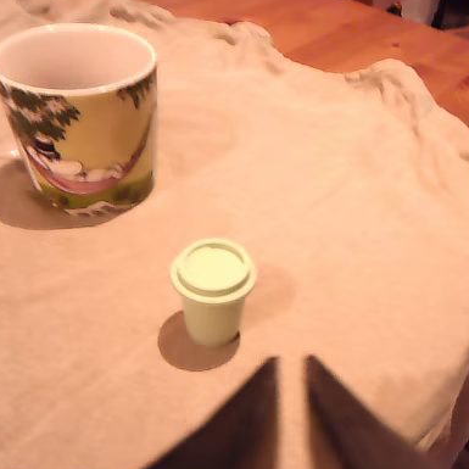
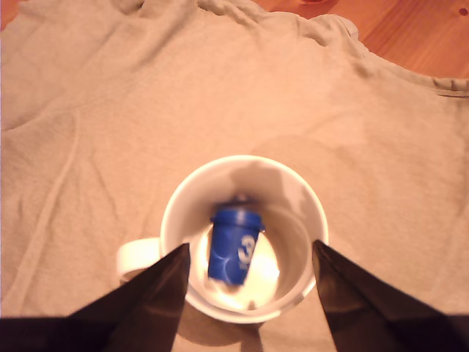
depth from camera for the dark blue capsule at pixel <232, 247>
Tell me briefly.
It's about 18.4 cm away.
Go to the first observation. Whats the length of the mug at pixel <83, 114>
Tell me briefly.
Approximately 10.6 cm.
